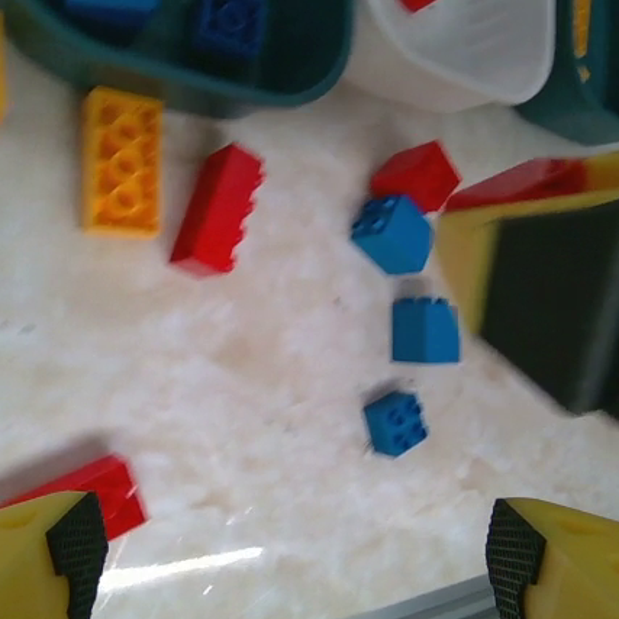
<question>Which side of the image has the dark teal oblong plastic tray seen at (96, 52) in it, right or left?</question>
<answer>left</answer>
<question>Is the dark teal oblong plastic tray seen at (96, 52) neither left of the centre nor in the exact middle of the photo?</question>
<answer>no</answer>
